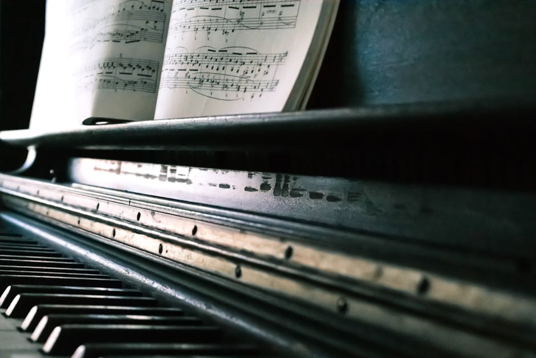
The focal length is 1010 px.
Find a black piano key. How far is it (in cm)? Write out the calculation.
Position in the image: (106, 319)
Opposite edges: (35, 329), (199, 319)
Size in pixels = sqrt((199 - 35)^2 + (329 - 319)^2) = 164 px
Real size ≈ 8.0 cm
Distance from the camera = focal length * real size / size in pixels = 1010 * 8.0 / 164 = 49.3 cm
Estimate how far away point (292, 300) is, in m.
0.469
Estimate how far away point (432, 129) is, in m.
0.423
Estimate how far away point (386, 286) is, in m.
0.423
